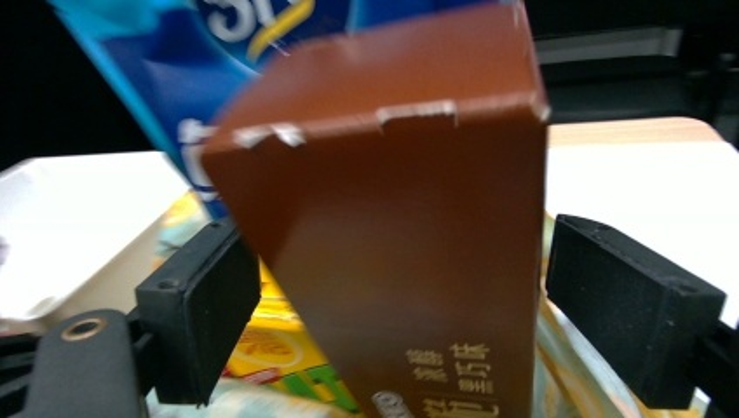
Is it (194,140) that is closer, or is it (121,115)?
(194,140)

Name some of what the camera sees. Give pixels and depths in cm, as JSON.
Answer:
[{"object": "brown box", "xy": [393, 235], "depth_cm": 6.4}]

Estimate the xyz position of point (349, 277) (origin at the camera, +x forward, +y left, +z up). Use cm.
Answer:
(6.8, 0.3, -1.2)

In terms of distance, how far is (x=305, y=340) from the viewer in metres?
0.132

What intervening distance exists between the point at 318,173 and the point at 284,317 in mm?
82

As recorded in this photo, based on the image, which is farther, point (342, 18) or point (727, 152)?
point (727, 152)

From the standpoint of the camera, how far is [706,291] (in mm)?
64

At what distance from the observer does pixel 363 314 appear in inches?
2.94

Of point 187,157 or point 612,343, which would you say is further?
point 187,157

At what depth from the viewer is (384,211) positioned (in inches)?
2.74

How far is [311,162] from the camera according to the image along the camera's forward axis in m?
0.063

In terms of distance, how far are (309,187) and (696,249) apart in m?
0.292

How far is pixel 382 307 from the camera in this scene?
0.079 meters

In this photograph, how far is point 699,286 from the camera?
6.5cm

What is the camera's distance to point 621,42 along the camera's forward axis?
4.184ft

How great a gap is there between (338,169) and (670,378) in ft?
0.231

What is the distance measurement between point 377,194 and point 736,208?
0.331m

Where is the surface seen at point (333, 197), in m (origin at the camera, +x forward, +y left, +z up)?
(0.069, 0.006, 0.002)
